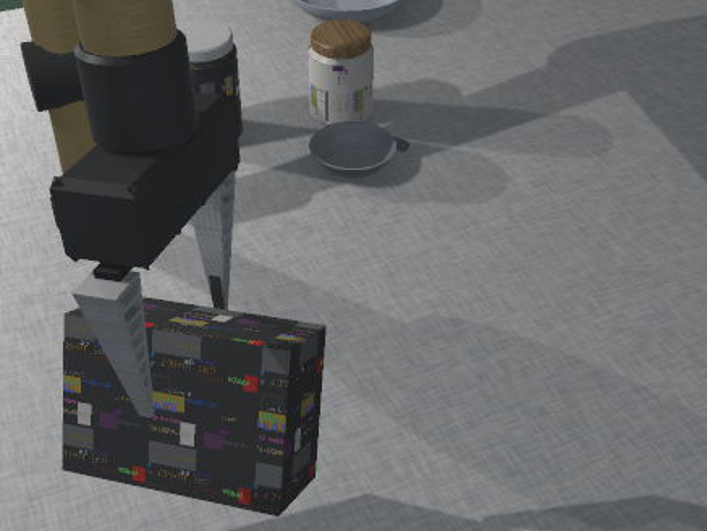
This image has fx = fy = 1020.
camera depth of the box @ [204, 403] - 24.9 in
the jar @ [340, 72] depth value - 45.5 in
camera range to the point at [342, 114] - 46.9 in
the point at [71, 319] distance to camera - 25.6 in
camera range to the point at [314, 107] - 47.4 in
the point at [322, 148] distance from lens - 45.4 in
